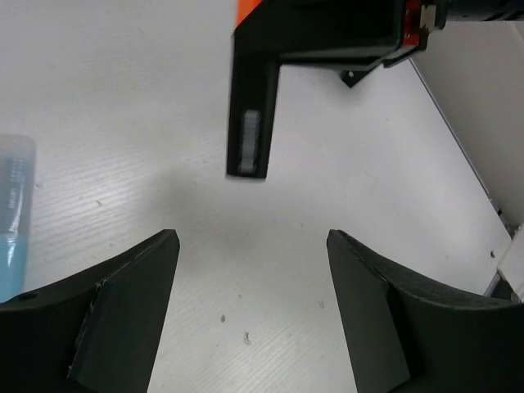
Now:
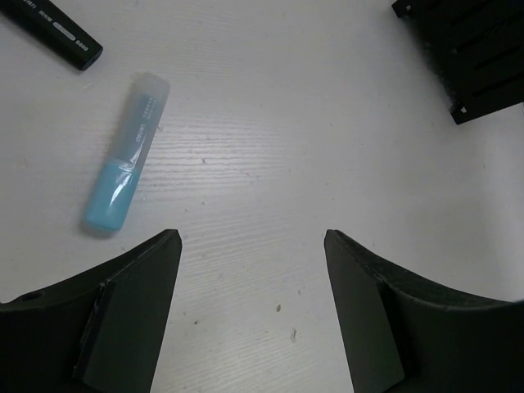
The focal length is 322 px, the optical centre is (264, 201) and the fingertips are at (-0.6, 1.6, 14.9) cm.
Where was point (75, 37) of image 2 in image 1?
out of view
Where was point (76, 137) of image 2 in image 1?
out of view
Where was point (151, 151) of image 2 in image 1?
[35, 212]
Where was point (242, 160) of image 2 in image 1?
[142, 188]
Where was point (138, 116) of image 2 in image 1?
[5, 182]
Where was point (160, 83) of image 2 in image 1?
[22, 141]
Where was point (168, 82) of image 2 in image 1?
[31, 137]
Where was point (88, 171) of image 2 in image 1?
out of view
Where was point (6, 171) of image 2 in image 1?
out of view
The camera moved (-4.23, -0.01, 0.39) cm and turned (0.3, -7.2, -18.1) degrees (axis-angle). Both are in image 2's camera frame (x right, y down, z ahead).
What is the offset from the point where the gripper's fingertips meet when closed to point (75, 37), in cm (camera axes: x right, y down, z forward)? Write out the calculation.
Match in image 1: out of view, so can't triangulate
Depth by eye ≈ 21.1 cm
Right of the camera ≈ -12.5 cm
Down from the camera ≈ -10.9 cm
From the fingertips = (right, down, depth) - fingertips = (-12.5, -10.9, 21.1) - (-0.6, 1.6, 14.9) = (-11.9, -12.5, 6.2) cm
Between the fingers? no
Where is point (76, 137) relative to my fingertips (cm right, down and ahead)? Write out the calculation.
Match in image 1: out of view, so can't triangulate
Depth by eye ≈ 21.2 cm
Right of the camera = (x - centre x) * depth / focal length = (76 - 264) * 21.2 / 322 = -12.4 cm
Down from the camera = (y - centre y) * depth / focal length = (137 - 201) * 21.2 / 322 = -4.2 cm
From the fingertips = (right, down, depth) - fingertips = (-12.4, -4.2, 21.2) - (-0.6, 1.6, 14.9) = (-11.8, -5.8, 6.3) cm
Between the fingers? no
